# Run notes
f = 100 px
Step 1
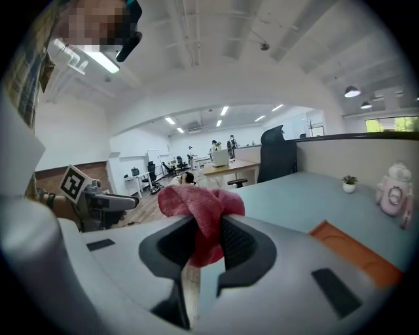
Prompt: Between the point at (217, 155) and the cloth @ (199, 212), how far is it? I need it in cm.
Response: 149.0 centimeters

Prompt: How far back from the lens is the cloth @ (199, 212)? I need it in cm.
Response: 8.7 centimeters

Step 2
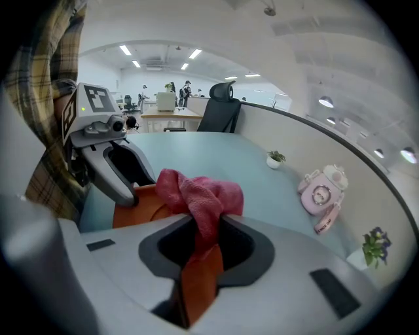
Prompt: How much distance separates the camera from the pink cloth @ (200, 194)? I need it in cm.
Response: 10.1 centimeters

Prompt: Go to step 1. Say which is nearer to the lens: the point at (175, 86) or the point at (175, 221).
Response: the point at (175, 221)

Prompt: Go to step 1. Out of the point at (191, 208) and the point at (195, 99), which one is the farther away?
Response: the point at (195, 99)

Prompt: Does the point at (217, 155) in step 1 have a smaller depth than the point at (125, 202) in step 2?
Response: no

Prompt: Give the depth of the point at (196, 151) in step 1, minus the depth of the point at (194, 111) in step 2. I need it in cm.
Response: 392.7 centimeters

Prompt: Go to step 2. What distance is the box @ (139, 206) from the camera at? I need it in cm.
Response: 11.0 centimeters

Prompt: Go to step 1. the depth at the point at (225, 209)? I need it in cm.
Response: 10.1 centimeters

